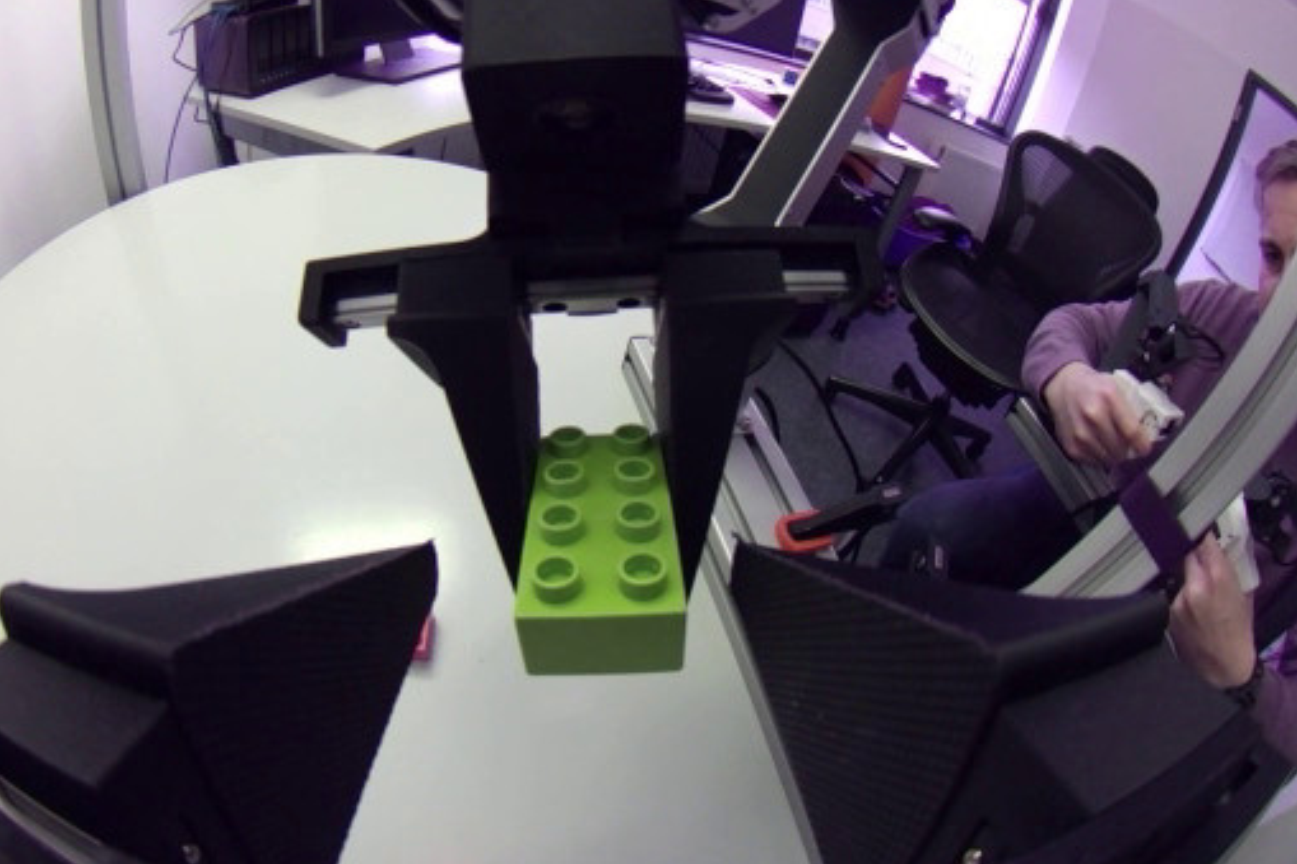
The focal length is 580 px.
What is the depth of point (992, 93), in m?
2.376
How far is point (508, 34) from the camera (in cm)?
8.8
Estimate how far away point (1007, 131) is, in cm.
249.4
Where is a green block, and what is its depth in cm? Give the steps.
Position in the image: (605, 541)
Edge pixels: (521, 553), (677, 548)
Size in pixels = √((677 − 521)² + (553 − 548)²) = 156 px
Physical size ≈ 3.0 cm
Distance = focal length × physical size / size in pixels = 580 × 3.0 / 156 = 11.2 cm
